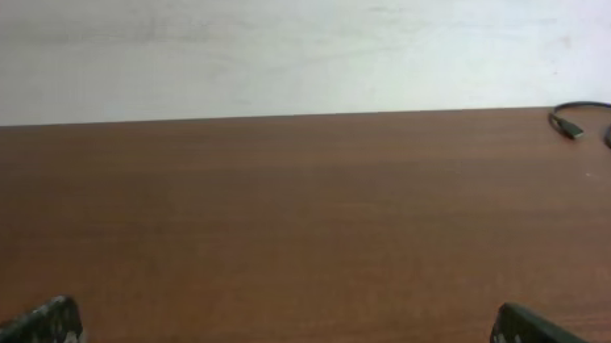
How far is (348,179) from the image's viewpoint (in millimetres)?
474

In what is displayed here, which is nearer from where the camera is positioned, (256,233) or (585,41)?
(256,233)

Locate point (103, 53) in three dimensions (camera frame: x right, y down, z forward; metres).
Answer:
(-0.269, -0.158, 0.559)

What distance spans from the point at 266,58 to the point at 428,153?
0.812 feet

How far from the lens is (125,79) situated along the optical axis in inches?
22.80

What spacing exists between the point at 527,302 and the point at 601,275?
76 mm

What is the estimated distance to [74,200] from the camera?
1.443 ft

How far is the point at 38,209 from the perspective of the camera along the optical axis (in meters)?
0.43

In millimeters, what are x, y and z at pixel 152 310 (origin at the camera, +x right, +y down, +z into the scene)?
(-114, 104, 314)

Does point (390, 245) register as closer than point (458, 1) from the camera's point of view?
Yes

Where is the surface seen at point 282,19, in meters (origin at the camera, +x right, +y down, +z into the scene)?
(-0.030, -0.199, 0.555)

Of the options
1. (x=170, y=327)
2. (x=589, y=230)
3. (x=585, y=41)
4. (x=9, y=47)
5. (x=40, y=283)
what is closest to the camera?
(x=170, y=327)

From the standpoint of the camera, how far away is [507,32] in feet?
1.92

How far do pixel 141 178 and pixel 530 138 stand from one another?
48.4cm

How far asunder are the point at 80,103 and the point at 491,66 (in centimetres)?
58.2

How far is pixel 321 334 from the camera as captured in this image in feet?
0.97

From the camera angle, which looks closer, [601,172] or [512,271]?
[512,271]

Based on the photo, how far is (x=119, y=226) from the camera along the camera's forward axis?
0.40m

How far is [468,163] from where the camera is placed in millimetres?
501

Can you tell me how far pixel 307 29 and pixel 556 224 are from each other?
0.37 meters

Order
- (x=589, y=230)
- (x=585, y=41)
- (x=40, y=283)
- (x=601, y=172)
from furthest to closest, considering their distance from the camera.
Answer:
(x=585, y=41) → (x=601, y=172) → (x=589, y=230) → (x=40, y=283)

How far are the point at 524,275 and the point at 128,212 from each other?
363mm

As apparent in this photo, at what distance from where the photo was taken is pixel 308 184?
46.3 cm
